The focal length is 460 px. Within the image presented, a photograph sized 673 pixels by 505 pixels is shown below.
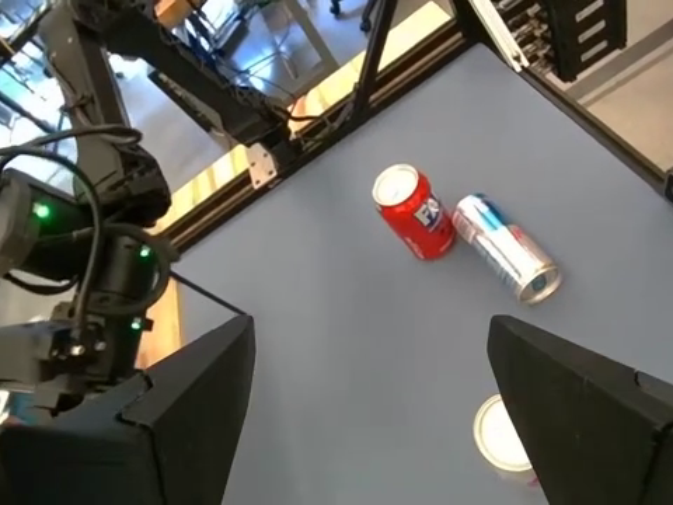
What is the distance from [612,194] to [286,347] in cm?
44.4

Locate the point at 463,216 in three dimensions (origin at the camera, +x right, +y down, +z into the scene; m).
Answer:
(0.149, -0.042, 0.536)

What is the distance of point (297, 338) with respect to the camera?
634 millimetres

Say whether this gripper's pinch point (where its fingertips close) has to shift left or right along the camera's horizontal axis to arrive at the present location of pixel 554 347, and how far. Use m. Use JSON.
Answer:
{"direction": "right", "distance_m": 0.032}

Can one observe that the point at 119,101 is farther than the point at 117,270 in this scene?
Yes

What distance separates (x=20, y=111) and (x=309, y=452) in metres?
5.347

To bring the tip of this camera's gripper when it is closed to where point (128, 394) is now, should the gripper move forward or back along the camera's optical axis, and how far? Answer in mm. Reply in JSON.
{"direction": "back", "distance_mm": 43}

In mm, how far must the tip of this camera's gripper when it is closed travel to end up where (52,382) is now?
295

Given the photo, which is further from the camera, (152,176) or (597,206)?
(597,206)

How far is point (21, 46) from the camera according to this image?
394.8cm

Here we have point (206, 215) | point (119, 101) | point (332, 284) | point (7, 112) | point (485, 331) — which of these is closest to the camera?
point (119, 101)

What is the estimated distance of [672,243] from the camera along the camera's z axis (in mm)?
445

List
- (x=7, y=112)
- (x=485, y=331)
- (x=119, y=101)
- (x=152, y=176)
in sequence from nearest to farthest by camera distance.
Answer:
(x=152, y=176) → (x=119, y=101) → (x=485, y=331) → (x=7, y=112)

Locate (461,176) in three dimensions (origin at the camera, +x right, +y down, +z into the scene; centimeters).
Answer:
(17.1, -10.4, 62.3)

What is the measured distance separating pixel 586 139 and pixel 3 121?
218.79 inches

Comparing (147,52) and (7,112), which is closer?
(147,52)

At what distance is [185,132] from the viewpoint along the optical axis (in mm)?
3205

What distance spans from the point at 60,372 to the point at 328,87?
73.0 cm

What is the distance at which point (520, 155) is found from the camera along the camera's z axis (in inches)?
23.20

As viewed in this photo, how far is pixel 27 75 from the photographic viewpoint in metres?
4.247

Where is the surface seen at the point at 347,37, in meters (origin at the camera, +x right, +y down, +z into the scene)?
(0.061, -1.281, 2.703)

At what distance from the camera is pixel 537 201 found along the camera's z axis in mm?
543

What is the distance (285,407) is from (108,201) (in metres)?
0.346

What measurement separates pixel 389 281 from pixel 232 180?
1.460 feet

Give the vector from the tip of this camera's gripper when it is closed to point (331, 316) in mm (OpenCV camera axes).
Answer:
(-16, 68, 514)

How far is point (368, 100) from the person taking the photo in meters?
0.772

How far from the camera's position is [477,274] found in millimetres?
539
